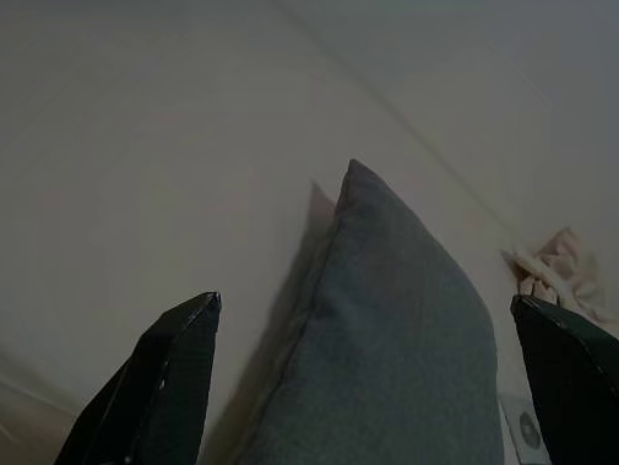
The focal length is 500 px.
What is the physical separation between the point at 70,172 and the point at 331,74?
560 millimetres

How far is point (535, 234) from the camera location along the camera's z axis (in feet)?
3.23

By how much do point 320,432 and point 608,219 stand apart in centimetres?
85.1

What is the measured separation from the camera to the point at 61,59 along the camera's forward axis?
1.626 ft

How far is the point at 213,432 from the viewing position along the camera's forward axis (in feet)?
1.16

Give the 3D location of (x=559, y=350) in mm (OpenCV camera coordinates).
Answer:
(45, 21, 87)

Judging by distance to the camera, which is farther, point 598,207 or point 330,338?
point 598,207

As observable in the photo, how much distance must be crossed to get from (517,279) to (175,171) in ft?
2.16

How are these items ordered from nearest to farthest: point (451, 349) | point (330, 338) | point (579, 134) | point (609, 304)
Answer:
point (330, 338) → point (451, 349) → point (579, 134) → point (609, 304)

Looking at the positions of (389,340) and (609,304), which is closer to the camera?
(389,340)

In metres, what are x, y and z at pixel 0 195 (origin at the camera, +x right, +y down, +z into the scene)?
(-0.229, -0.027, 0.375)

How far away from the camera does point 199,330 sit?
98 millimetres

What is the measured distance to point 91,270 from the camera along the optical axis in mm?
378

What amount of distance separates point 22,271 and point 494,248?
763 millimetres

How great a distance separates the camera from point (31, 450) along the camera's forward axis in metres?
0.34

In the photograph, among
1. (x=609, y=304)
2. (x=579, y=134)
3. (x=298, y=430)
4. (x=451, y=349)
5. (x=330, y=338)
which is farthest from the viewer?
(x=609, y=304)

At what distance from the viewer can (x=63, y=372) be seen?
33.1cm

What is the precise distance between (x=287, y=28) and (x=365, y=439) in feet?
2.48

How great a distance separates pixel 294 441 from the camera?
0.927ft

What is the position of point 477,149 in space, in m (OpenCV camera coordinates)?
(0.318, -0.157, 0.932)

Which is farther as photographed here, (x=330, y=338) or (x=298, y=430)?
(x=330, y=338)

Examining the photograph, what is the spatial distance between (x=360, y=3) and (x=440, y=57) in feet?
0.55

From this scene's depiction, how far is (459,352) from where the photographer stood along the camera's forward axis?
42.0 cm
